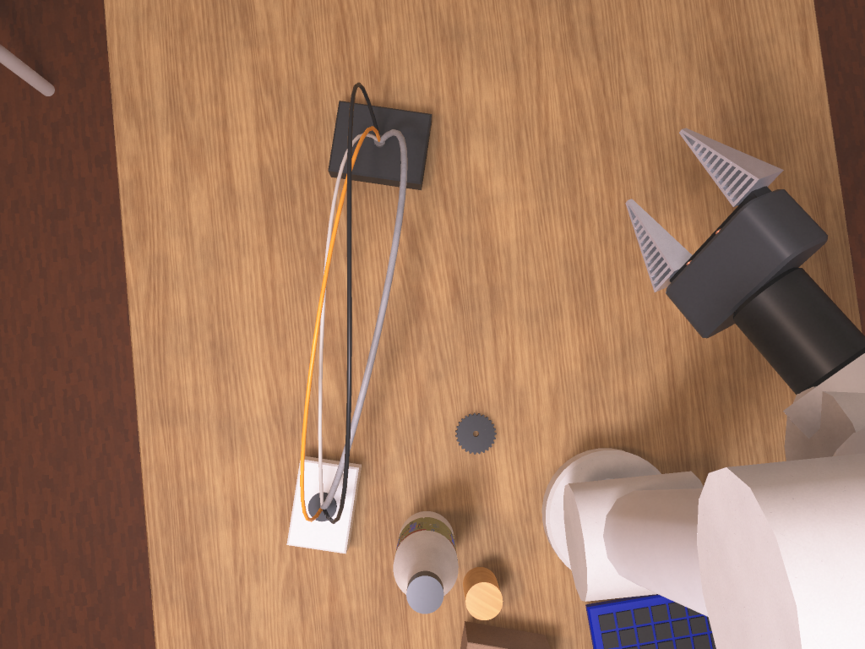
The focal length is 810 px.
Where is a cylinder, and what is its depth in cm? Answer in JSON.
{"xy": [482, 593], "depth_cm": 80.6}
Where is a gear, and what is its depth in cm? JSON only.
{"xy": [481, 439], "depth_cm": 87.7}
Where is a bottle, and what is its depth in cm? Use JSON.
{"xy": [426, 560], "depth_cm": 69.8}
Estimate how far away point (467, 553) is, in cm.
87.5
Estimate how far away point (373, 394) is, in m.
0.888
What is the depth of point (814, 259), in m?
0.899
